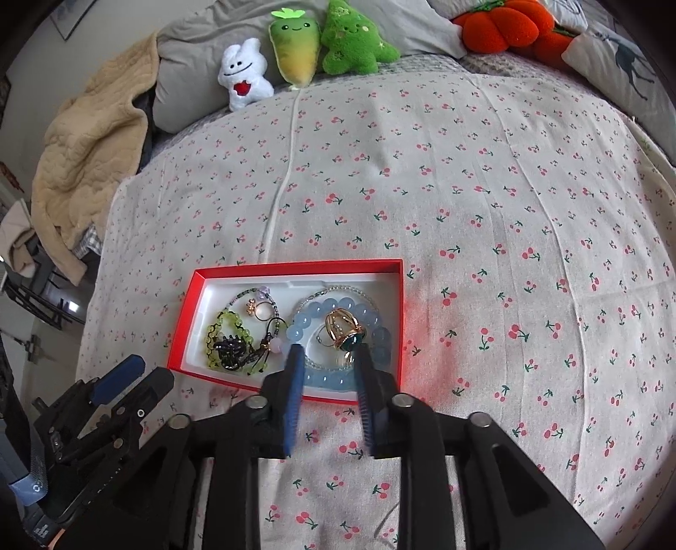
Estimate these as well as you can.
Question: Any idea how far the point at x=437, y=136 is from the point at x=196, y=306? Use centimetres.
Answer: 33.6

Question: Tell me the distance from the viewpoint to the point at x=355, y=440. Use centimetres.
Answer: 16.8

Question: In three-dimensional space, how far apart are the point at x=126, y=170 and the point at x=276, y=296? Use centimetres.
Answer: 80.8

